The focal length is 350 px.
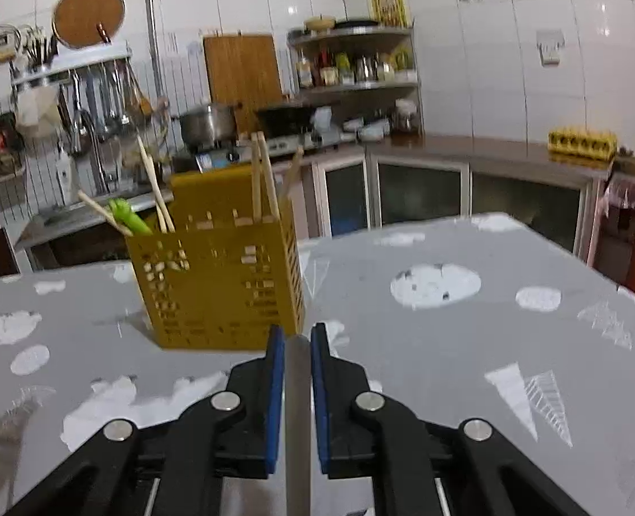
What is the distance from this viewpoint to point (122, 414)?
0.818 feet

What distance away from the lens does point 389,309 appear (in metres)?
0.369

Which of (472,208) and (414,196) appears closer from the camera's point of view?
(472,208)

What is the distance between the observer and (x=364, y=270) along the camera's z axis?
1.477 ft

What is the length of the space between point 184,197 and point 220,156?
3.239ft

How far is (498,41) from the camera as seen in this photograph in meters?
1.350

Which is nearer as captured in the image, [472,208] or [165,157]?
[472,208]

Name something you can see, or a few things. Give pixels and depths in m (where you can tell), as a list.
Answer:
- flat grey metal utensil handle (298,467)
- yellow egg tray (582,144): 1.037 m

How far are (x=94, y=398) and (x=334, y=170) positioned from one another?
1.408m

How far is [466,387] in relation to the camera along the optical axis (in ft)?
0.828

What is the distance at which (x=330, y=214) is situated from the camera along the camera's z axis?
5.243 ft

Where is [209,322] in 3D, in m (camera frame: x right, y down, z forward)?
(-0.102, 0.062, 0.320)

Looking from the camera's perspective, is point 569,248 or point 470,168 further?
point 470,168

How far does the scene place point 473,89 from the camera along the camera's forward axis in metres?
1.590

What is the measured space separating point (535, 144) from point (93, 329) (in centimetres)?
176.4

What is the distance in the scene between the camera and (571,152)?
1.086m

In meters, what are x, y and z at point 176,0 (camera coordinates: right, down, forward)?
(-0.707, -1.316, 1.338)

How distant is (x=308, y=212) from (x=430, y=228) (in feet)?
3.454
